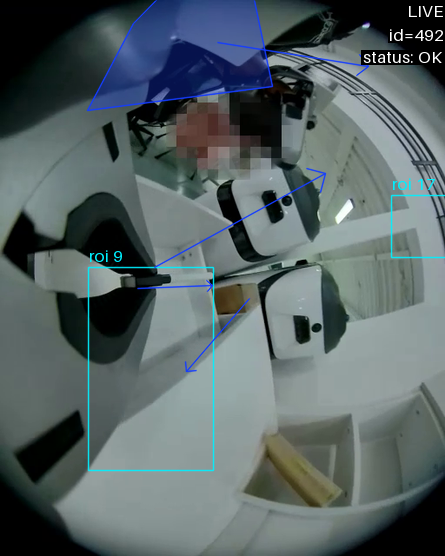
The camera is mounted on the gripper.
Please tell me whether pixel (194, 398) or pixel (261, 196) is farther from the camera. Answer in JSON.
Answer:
{"result": "pixel (261, 196)"}
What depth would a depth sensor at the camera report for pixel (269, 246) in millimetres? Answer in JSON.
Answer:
{"result_mm": 723}
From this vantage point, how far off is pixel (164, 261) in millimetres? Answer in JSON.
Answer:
{"result_mm": 342}
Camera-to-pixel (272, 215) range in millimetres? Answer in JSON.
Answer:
{"result_mm": 630}
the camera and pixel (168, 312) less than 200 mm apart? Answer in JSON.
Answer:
{"result": false}
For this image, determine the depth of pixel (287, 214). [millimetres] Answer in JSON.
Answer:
{"result_mm": 593}
